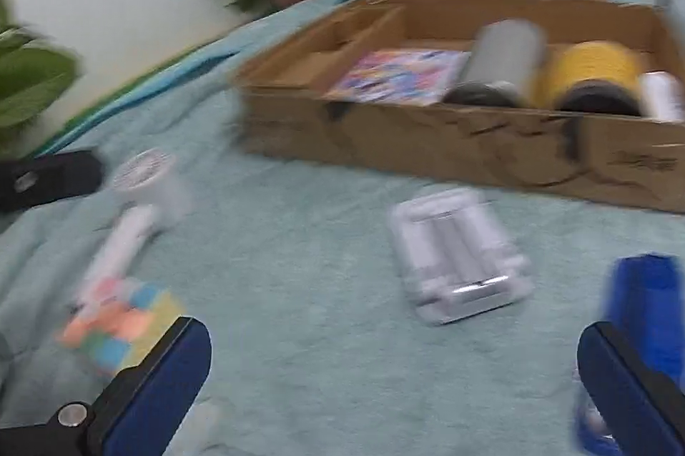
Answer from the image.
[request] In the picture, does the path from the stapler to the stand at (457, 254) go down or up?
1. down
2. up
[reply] 2.
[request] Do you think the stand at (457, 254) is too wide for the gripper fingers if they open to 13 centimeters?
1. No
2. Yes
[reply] 1.
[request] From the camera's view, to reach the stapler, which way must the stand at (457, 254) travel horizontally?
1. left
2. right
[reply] 2.
